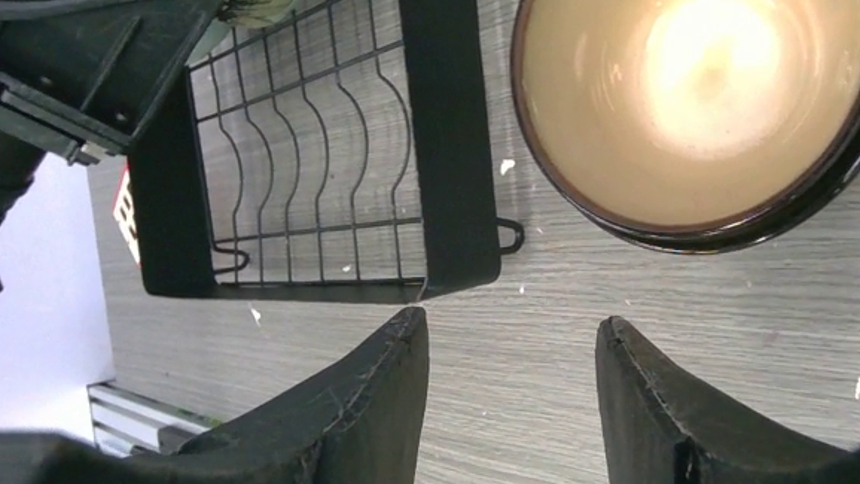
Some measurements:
(1) How far does the TCP still need to travel forward to reach the level of the brown bowl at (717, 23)? No need to be exact. Tell me briefly.
Solution: Approx. 0.12 m.
(2) Align with the brown bowl: left or right? Tell me briefly.
Solution: Looks like right.
